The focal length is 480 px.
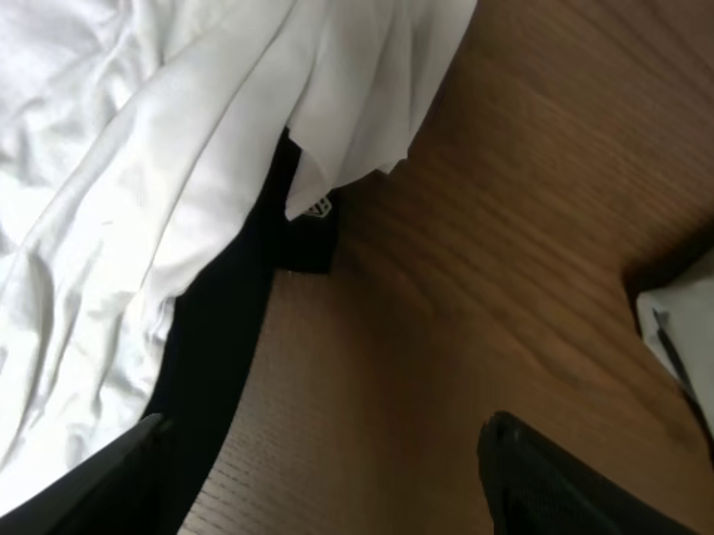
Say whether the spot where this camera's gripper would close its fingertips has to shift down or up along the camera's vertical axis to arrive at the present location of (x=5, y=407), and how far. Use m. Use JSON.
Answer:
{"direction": "down", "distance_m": 0.026}

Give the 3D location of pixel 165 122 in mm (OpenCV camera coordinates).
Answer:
(-83, -63, 206)

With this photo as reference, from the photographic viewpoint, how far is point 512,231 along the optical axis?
0.28 metres

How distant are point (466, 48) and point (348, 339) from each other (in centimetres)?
17.6

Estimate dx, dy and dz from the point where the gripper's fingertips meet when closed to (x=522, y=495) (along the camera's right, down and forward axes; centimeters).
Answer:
(3.3, 0.3, -1.5)

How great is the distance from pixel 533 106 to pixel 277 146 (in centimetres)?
15.3

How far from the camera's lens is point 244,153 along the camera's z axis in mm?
219

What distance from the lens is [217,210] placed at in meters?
0.22

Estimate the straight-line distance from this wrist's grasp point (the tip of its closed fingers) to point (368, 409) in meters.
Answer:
0.17

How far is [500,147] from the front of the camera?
277 mm

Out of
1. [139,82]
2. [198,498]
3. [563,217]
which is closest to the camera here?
[139,82]

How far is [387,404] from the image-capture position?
0.850 ft

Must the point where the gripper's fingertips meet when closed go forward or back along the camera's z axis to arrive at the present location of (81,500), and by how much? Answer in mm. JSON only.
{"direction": "back", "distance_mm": 35}

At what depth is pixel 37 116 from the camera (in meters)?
0.20

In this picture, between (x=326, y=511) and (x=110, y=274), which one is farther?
(x=326, y=511)

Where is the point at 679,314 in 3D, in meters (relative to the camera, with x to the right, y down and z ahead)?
(0.190, 0.028, 0.293)

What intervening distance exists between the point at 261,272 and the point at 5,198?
0.11 metres

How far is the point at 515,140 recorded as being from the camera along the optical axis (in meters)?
0.28

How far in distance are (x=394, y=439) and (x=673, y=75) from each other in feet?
0.90

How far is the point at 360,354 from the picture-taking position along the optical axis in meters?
0.26

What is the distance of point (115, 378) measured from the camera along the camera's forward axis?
222mm

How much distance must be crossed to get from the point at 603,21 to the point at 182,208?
0.880 feet

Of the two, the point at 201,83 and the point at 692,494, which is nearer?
the point at 201,83

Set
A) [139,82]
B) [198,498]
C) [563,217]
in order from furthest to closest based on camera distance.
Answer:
[563,217], [198,498], [139,82]

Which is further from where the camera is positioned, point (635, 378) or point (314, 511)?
point (635, 378)

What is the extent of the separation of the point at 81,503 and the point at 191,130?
0.18 meters

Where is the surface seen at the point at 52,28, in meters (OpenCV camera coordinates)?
(-0.131, -0.103, 0.199)
